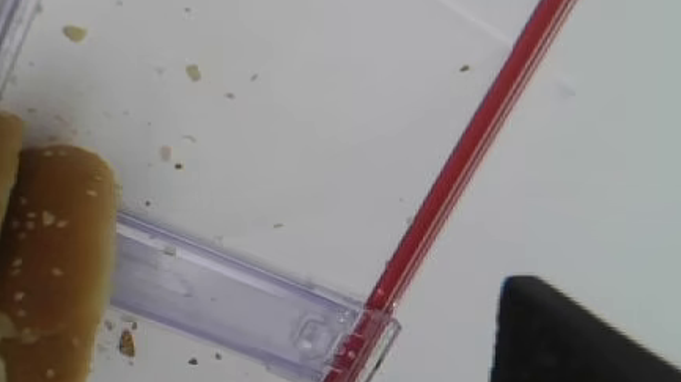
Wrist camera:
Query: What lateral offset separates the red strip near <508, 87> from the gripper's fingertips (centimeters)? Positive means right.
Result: 10.0
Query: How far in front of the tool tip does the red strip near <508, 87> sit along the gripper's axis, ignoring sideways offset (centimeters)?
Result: 15.7
